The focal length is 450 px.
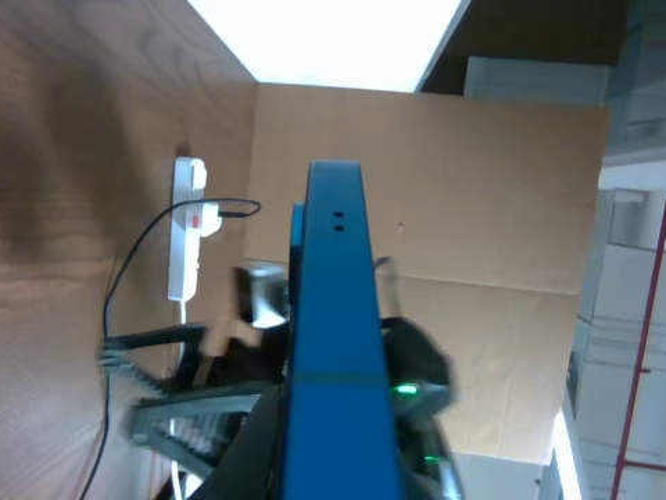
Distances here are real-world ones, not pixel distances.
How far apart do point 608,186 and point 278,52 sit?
2.905 metres

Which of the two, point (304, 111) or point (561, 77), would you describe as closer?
point (304, 111)

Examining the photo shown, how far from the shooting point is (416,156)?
3.252 ft

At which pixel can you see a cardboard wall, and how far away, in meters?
[483, 196], 0.988 meters

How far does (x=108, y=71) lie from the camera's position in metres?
0.435

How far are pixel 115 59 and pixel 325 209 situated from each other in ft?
1.460

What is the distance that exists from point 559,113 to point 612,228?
2662 mm

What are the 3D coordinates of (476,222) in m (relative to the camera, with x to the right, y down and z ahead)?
(0.314, -0.060, 0.999)

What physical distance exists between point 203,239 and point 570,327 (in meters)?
0.812

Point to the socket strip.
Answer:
(188, 229)

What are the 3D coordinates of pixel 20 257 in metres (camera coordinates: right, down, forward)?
(-0.245, 0.006, 0.342)

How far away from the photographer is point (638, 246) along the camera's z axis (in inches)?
118.19

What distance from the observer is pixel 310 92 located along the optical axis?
1002 mm

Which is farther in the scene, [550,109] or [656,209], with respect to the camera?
[656,209]

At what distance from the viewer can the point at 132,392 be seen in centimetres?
56.4

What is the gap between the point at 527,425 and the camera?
3.445 feet

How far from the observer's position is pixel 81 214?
416 mm

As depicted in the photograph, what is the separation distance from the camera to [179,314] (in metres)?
0.699

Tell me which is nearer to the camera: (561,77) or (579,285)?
(579,285)

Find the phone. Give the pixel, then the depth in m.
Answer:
(333, 293), 0.081 m
